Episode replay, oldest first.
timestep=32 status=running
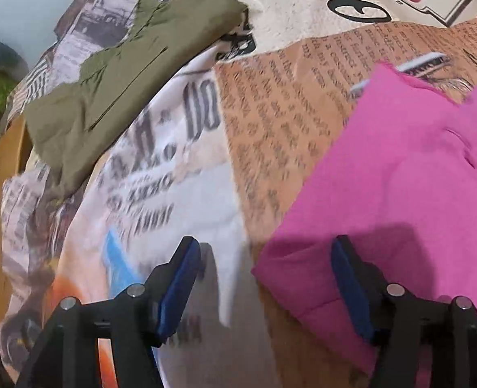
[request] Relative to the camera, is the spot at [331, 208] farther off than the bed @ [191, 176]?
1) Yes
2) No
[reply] 2
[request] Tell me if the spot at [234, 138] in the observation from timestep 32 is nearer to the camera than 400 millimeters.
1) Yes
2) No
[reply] 1
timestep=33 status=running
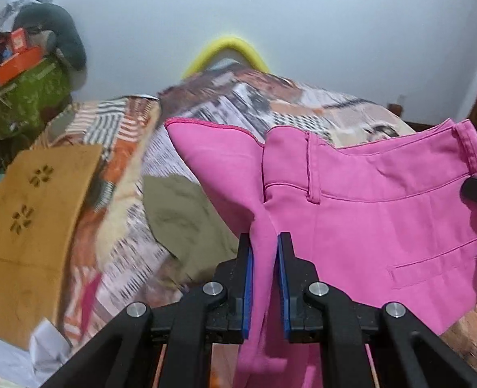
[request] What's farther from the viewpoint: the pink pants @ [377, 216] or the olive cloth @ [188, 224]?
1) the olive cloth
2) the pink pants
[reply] 1
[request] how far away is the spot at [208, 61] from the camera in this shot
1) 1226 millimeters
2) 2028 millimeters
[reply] 1
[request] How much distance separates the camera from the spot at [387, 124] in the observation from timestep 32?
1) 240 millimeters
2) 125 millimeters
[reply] 2
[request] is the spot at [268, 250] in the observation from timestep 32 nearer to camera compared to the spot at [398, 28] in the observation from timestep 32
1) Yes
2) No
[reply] 1
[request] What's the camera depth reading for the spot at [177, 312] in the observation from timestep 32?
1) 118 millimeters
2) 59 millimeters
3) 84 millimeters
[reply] 3
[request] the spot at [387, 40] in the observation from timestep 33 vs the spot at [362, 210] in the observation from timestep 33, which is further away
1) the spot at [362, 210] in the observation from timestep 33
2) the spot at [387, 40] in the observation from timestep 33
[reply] 2
